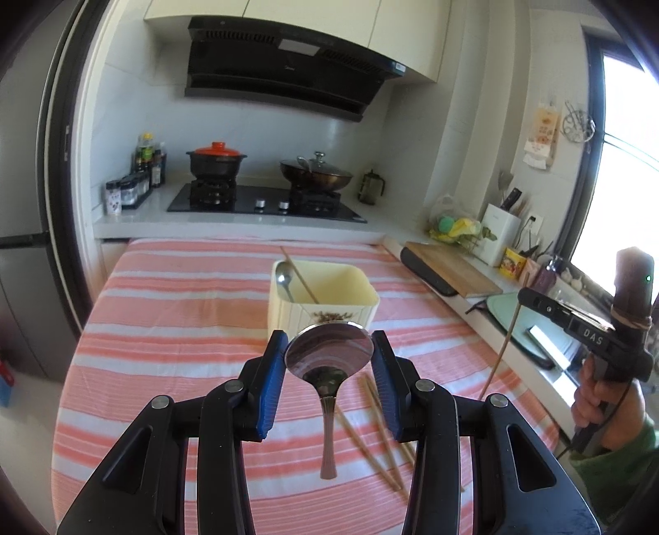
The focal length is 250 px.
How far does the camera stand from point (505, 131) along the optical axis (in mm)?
782

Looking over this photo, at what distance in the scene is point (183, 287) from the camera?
1.596 ft

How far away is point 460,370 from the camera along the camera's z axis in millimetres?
450

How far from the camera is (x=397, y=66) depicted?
0.780 metres

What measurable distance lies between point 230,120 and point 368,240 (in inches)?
34.42

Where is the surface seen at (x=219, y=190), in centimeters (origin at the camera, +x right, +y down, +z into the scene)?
(-41.3, -31.7, 88.3)

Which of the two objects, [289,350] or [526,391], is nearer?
[289,350]

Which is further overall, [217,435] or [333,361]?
[333,361]

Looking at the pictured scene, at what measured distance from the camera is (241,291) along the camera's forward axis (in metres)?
0.528

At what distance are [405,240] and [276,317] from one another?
709 millimetres

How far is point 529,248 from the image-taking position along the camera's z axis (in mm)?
820

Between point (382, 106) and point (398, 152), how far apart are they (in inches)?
13.31

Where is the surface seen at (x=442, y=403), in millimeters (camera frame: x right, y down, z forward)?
(36, 40, 65)

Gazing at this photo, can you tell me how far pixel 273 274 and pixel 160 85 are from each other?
118.0 centimetres

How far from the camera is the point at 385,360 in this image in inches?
3.64

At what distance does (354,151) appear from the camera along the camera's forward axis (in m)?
1.307

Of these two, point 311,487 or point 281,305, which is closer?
point 311,487

